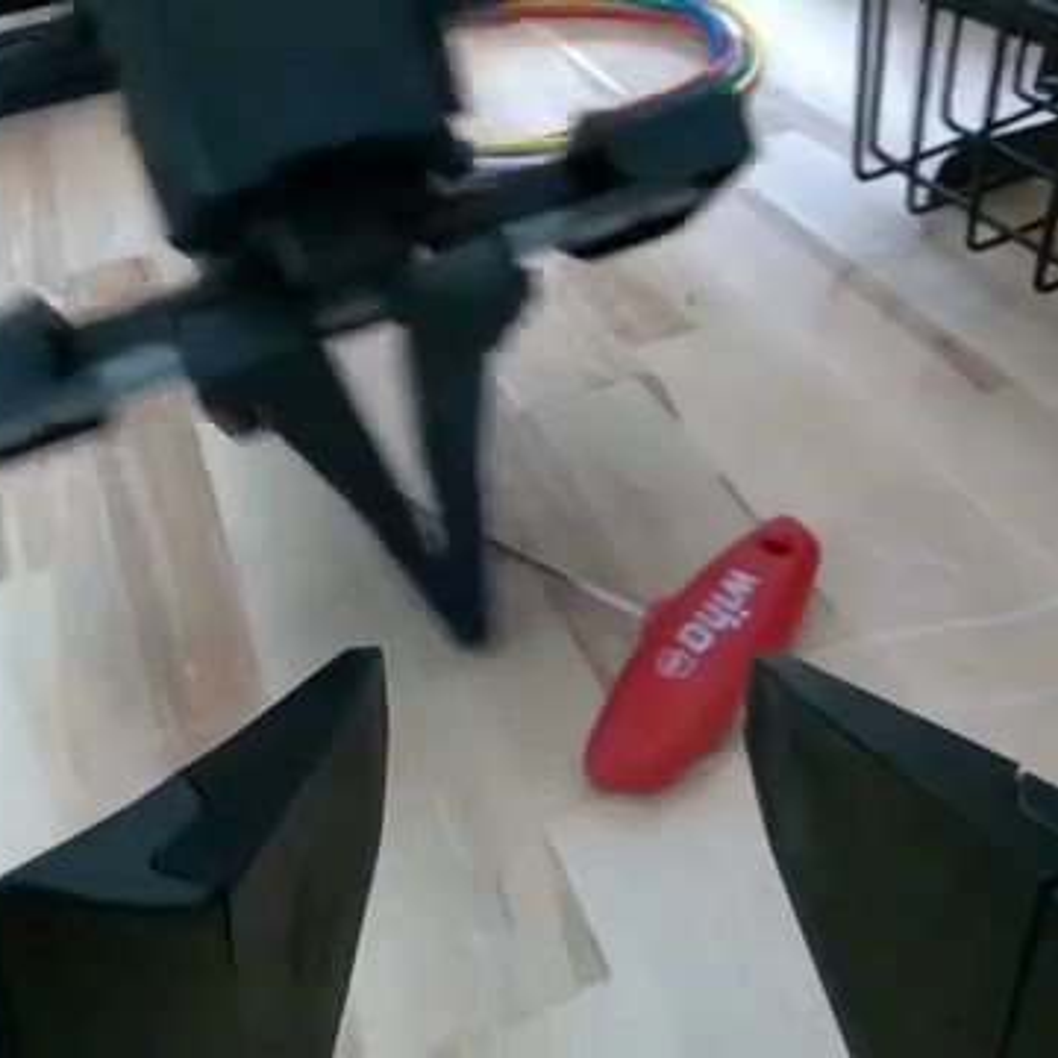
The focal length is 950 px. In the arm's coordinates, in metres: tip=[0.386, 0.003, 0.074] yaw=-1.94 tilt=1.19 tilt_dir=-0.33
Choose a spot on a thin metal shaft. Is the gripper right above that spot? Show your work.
Thin metal shaft: at (595, 592)
Going straight down, the gripper lands at: (594, 982)
Gap right in the image ≈ 0.008 m
Gap up in the image ≈ 0.089 m
Image right, in the arm's axes = (cos(yaw), sin(yaw)) = (cos(-1.94), sin(-1.94)) = (-0.361, -0.933)
Image up, in the arm's axes = (-sin(yaw), cos(yaw)) = (0.933, -0.361)
Move = gap right * image right + gap up * image up = 0.008 * (-0.361, -0.933) + 0.089 * (0.933, -0.361) = (0.080, -0.040) m
New position = tip + move = (0.386, 0.003) + (0.080, -0.040) = (0.466, -0.037) m
Length of the move = sqrt(0.080^2 + (-0.040)^2) = 0.089 m
Lined up (within 0.02 m)? 0.089 >= 0.02, so no
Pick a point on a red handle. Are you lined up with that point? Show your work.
Red handle: at (700, 653)
Going straight down, the gripper lands at: (594, 982)
Gap right in the image ≈ 0.027 m
Gap up in the image ≈ 0.058 m
Image right, in the arm's axes = (cos(yaw), sin(yaw)) = (cos(-1.94), sin(-1.94)) = (-0.361, -0.933)
Image up, in the arm's axes = (-sin(yaw), cos(yaw)) = (0.933, -0.361)
Move = gap right * image right + gap up * image up = 0.027 * (-0.361, -0.933) + 0.058 * (0.933, -0.361) = (0.044, -0.046) m
New position = tip + move = (0.386, 0.003) + (0.044, -0.046) = (0.430, -0.043) m
Length of the move = sqrt(0.044^2 + (-0.046)^2) = 0.064 m
Lined up (within 0.02 m)? 0.064 >= 0.02, so no
